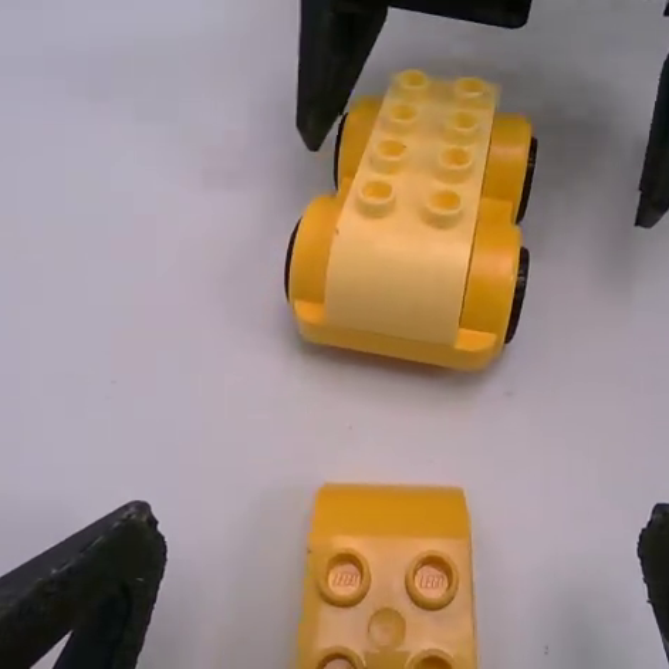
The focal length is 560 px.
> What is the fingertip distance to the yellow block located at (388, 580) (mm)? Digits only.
14
